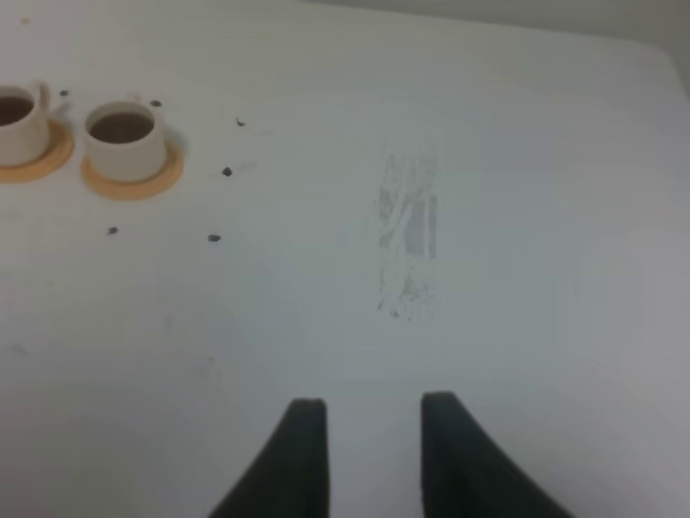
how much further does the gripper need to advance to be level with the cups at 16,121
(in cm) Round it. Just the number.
38

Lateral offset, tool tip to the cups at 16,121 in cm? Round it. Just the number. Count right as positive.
-23

